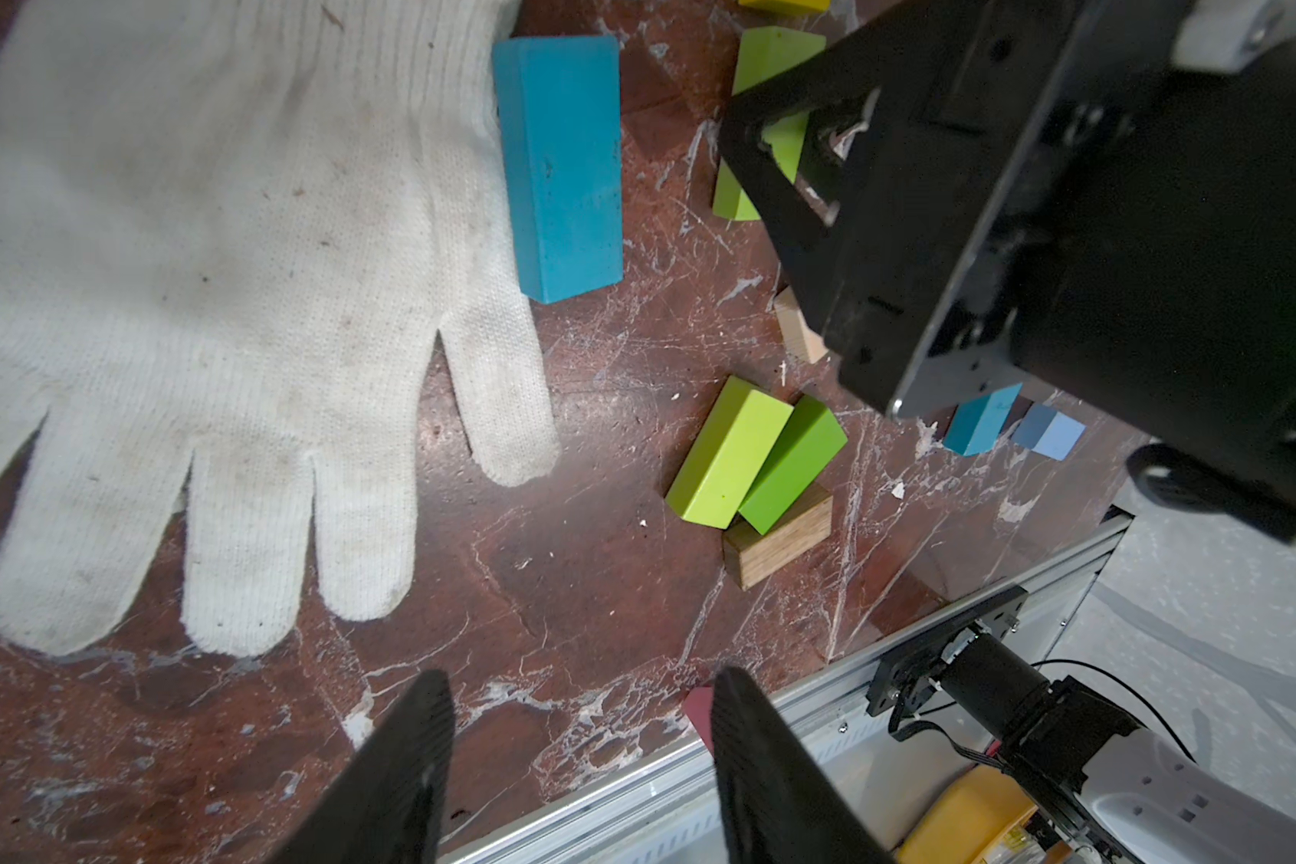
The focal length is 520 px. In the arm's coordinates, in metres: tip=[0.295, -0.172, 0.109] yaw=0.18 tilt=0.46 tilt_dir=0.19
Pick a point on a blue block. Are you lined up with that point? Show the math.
Blue block: pixel (557, 77)
Going straight down, the gripper lands at: (453, 440)
Gap right in the image ~ 0.032 m
Gap up in the image ~ 0.098 m
Image right, in the arm's axes = (cos(yaw), sin(yaw)) = (cos(0.18), sin(0.18)) = (0.984, 0.179)
Image up, in the arm's axes = (-sin(yaw), cos(yaw)) = (-0.179, 0.984)
Move = gap right * image right + gap up * image up = 0.032 * (0.984, 0.179) + 0.098 * (-0.179, 0.984) = (0.014, 0.102) m
Goal = tip + move = (0.295, -0.172) + (0.014, 0.102) = (0.309, -0.070) m
Length of the move = sqrt(0.014**2 + 0.102**2) = 0.103 m
Lined up (within 0.02 m)? 0.103 >= 0.02, so no
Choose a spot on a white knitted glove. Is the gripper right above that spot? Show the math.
White knitted glove: pixel (235, 228)
Going straight down, the gripper lands at: (453, 440)
Gap right in the image ~ -0.045 m
Gap up in the image ~ 0.068 m
Image right, in the arm's axes = (cos(yaw), sin(yaw)) = (cos(0.18), sin(0.18)) = (0.984, 0.179)
Image up, in the arm's axes = (-sin(yaw), cos(yaw)) = (-0.179, 0.984)
Move = gap right * image right + gap up * image up = -0.045 * (0.984, 0.179) + 0.068 * (-0.179, 0.984) = (-0.056, 0.059) m
Goal = tip + move = (0.295, -0.172) + (-0.056, 0.059) = (0.239, -0.113) m
Length of the move = sqrt((-0.056)**2 + 0.059**2) = 0.081 m
Lined up (within 0.02 m)? 0.081 >= 0.02, so no
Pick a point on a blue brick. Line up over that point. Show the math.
Blue brick: pixel (1048, 432)
Going straight down, the gripper lands at: (453, 440)
Gap right in the image ~ 0.392 m
Gap up in the image ~ -0.087 m
Image right, in the arm's axes = (cos(yaw), sin(yaw)) = (cos(0.18), sin(0.18)) = (0.984, 0.179)
Image up, in the arm's axes = (-sin(yaw), cos(yaw)) = (-0.179, 0.984)
Move = gap right * image right + gap up * image up = 0.392 * (0.984, 0.179) + (-0.087) * (-0.179, 0.984) = (0.401, -0.015) m
Goal = tip + move = (0.295, -0.172) + (0.401, -0.015) = (0.696, -0.187) m
Length of the move = sqrt(0.401**2 + (-0.015)**2) = 0.401 m
Lined up already (within 0.02 m)? 0.401 >= 0.02, so no
